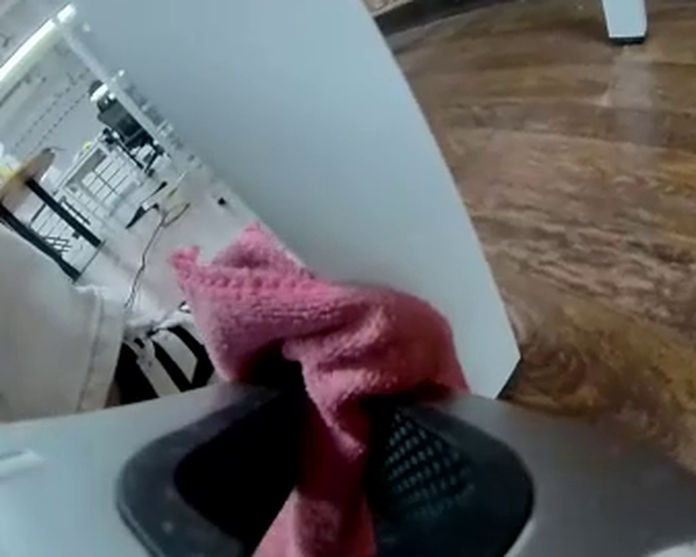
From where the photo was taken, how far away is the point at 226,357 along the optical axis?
3.83 inches

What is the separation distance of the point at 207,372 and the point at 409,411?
10.68 inches

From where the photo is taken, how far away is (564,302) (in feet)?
0.62

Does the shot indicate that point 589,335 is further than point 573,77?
No

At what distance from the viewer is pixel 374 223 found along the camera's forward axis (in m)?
0.08

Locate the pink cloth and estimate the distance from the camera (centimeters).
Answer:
(329, 318), 9.0 centimeters

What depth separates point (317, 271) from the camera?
0.320 ft

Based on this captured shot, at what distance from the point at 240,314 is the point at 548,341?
0.613ft

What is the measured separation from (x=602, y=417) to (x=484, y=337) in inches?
3.65

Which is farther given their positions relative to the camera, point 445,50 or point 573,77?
point 445,50

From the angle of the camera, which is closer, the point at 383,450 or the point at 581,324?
the point at 383,450

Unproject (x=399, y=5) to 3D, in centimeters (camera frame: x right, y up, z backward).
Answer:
(18.2, 88.5, -78.2)

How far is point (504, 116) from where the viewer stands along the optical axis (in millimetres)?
327

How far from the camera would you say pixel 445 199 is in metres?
0.09

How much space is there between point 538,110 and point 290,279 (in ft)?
1.20

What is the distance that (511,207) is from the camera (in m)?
0.26

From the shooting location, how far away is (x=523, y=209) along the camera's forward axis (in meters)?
0.25

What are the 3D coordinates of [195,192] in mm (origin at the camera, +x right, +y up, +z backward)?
(-542, 290, -1005)

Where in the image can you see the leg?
(283, 73)
